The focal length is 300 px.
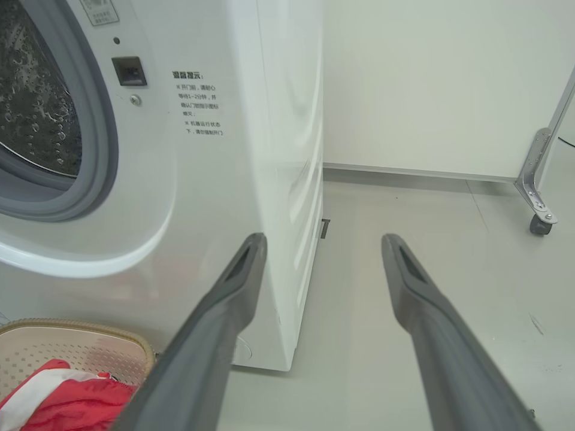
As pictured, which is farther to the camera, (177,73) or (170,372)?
(177,73)

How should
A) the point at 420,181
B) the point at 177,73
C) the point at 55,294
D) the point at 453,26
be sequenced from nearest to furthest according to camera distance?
the point at 177,73 → the point at 55,294 → the point at 453,26 → the point at 420,181

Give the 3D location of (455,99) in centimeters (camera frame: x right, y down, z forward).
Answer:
(43.1, -30.2, 73.8)

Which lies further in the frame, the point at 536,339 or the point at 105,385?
the point at 536,339

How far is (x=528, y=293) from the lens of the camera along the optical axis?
0.58m

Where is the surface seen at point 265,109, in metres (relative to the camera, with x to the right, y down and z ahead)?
(-0.020, -0.094, 0.268)

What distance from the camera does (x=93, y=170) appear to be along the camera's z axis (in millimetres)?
306

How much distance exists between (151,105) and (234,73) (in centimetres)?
8.6

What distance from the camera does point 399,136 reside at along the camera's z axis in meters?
0.83

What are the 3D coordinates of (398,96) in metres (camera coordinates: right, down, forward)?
(0.289, -0.314, 0.770)

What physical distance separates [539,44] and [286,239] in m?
0.76

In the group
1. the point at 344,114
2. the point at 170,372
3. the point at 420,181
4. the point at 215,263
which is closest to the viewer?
the point at 170,372

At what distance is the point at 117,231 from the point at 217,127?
0.21 metres

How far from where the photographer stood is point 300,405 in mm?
452

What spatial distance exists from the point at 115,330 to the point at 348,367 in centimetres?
37.7

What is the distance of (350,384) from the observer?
1.544 feet

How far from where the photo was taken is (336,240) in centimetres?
76.8

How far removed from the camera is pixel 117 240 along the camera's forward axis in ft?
1.21

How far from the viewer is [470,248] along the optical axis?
27.97 inches

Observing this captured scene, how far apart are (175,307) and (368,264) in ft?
1.49

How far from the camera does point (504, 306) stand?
0.56 meters

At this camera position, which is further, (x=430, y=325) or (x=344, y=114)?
(x=344, y=114)

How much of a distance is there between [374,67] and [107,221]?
692mm
